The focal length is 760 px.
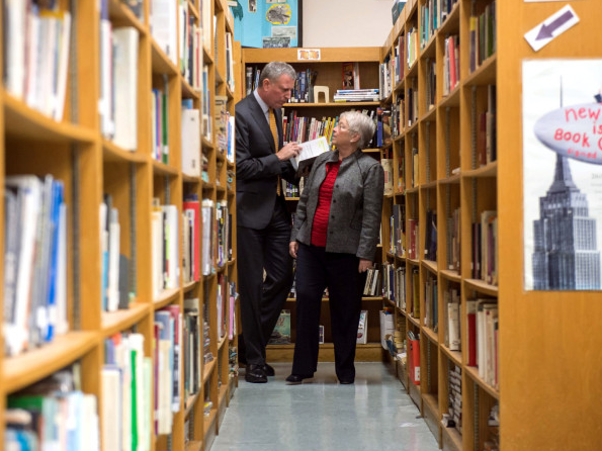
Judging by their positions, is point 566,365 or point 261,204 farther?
point 261,204

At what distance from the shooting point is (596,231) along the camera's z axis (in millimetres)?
2286

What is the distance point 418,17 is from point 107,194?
2642 mm

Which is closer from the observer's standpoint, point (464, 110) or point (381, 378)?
point (464, 110)

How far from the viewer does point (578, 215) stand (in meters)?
2.29

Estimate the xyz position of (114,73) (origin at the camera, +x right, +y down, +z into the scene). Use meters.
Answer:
(-0.44, -0.36, 1.77)

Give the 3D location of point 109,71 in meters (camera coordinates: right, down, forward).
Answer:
(-0.42, -0.34, 1.65)

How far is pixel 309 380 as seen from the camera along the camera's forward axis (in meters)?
4.77

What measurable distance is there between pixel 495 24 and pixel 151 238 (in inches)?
51.8

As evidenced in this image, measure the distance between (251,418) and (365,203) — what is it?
144cm

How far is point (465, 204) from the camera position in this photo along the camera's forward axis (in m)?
2.91

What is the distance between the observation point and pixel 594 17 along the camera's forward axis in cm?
229

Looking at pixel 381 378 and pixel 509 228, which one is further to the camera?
pixel 381 378

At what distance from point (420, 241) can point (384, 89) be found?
1846 mm

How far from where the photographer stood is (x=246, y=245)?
15.1 feet

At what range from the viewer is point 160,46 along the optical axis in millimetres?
2204

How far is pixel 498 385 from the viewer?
2377 mm

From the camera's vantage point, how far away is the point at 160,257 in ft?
7.36

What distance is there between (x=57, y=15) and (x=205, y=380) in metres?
2.32

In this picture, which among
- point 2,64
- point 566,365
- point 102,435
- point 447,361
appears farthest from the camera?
point 447,361

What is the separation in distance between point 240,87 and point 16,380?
4649 millimetres

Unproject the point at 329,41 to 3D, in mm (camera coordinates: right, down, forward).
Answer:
(240, -1559, 6454)

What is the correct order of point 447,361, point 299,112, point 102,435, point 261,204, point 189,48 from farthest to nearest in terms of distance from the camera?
point 299,112, point 261,204, point 447,361, point 189,48, point 102,435
